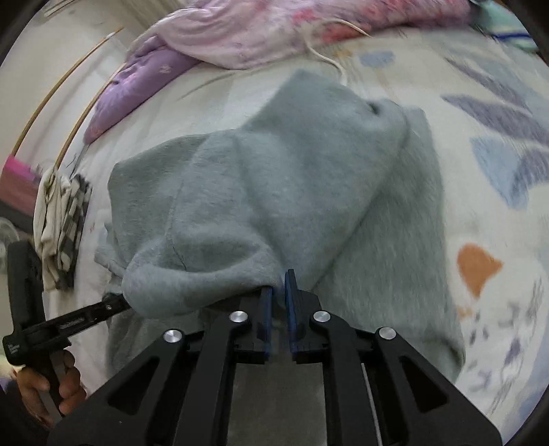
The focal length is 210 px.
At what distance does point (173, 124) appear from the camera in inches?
13.47

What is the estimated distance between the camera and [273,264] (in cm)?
12.2

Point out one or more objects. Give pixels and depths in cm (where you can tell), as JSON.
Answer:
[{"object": "sweatshirt", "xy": [274, 178], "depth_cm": 15.3}, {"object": "bed sheet", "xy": [480, 172]}, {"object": "checked cloth", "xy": [71, 227]}]

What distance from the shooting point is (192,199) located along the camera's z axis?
14.9 cm

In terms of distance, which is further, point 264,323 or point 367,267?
point 367,267

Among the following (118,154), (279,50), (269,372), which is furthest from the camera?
(118,154)

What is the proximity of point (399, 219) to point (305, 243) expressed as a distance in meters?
0.075

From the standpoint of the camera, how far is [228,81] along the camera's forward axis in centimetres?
32.2

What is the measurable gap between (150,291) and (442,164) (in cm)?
25.2

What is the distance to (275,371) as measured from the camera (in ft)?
0.457

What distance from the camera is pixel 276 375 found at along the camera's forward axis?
13.8cm

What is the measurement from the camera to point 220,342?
0.200 feet

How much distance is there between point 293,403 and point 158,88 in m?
0.748

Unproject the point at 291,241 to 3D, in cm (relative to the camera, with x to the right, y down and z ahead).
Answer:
(0.9, 1.2, 13.7)

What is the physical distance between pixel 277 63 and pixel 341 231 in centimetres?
32.0

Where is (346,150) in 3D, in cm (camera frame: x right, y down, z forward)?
(5.3, -5.5, 14.8)

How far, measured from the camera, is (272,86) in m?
0.266

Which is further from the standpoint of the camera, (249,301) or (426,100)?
(426,100)
